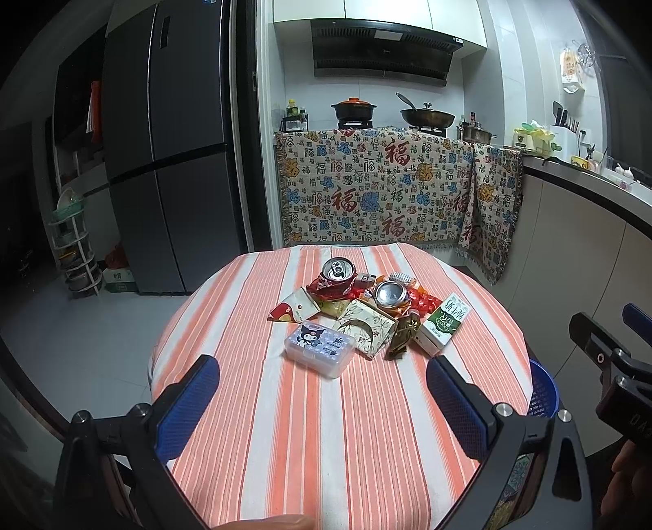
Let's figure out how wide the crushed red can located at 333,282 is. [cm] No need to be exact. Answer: 8 cm
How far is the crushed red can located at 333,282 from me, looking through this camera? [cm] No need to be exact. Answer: 42 cm
